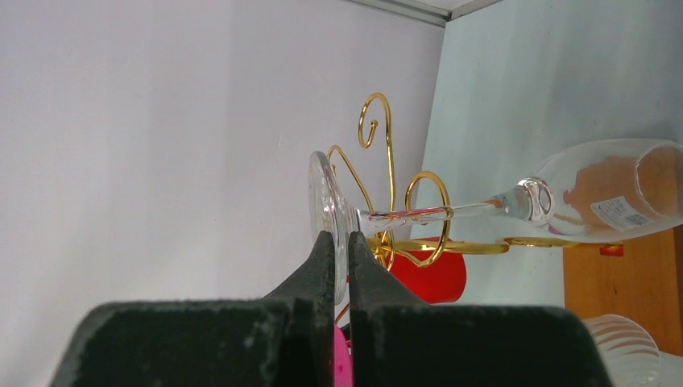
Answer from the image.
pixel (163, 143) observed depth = 66.5 cm
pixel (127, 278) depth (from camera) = 69.5 cm
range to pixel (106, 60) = 61.0 cm
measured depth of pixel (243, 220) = 74.7 cm
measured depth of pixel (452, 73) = 72.8 cm
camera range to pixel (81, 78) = 60.3 cm
